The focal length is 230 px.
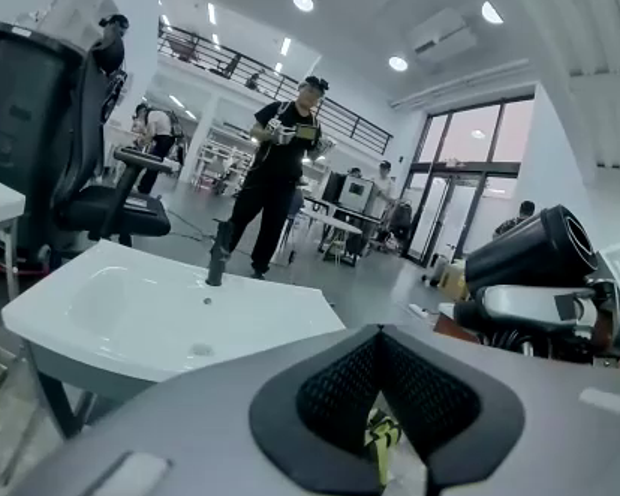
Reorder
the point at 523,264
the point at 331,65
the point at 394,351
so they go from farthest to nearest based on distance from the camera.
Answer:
the point at 331,65 > the point at 523,264 > the point at 394,351

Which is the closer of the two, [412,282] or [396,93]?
[412,282]

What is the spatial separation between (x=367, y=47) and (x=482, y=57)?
270.9 centimetres

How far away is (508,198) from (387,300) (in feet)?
10.03

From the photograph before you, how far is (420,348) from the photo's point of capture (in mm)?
81

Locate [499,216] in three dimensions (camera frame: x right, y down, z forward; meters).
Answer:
(3.352, -0.504, 3.090)

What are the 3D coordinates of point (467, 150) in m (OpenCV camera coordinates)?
(3.398, -2.152, 3.856)

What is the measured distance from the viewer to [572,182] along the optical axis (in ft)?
5.50

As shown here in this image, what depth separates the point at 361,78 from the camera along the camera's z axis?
520.4 centimetres

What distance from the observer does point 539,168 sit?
215.5 cm

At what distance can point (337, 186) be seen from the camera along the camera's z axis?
3.09 m

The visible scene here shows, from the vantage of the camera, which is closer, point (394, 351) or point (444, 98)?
point (394, 351)

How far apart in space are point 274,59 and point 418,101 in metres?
3.98

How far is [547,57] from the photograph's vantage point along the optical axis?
0.67 meters

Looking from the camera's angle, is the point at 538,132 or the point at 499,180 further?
the point at 499,180

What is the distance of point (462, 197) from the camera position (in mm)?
3946

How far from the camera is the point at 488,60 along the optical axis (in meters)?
2.65

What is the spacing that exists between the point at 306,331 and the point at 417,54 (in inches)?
230.83

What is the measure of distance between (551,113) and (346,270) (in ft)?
13.97

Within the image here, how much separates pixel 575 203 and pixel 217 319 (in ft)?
12.91

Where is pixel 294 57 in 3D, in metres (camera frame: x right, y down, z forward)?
(-0.703, -4.839, 4.808)

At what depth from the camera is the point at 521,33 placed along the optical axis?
2.135 ft

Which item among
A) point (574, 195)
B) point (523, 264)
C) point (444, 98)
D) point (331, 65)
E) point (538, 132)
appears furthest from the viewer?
point (331, 65)
